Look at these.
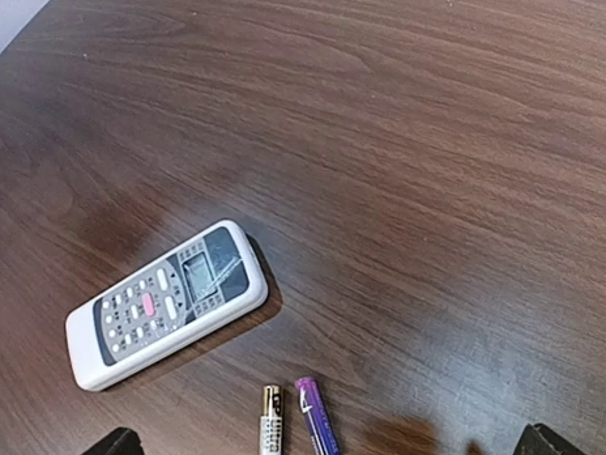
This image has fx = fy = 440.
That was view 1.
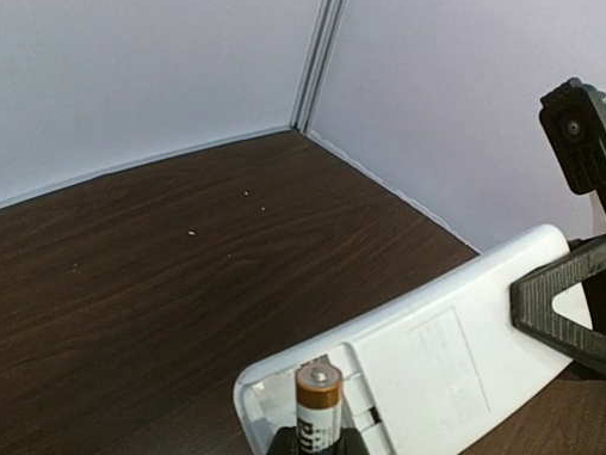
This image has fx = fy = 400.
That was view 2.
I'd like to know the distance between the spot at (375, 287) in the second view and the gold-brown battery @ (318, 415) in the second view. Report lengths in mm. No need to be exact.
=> 378
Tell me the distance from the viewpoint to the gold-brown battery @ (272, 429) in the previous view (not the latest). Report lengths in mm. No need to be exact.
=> 197
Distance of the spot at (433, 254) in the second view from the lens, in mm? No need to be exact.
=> 524
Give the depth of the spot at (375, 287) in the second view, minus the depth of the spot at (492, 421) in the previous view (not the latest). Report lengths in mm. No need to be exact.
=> 270
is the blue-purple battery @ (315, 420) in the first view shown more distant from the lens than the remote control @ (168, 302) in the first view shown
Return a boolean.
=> False
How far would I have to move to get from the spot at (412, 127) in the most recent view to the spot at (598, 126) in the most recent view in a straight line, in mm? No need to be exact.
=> 510
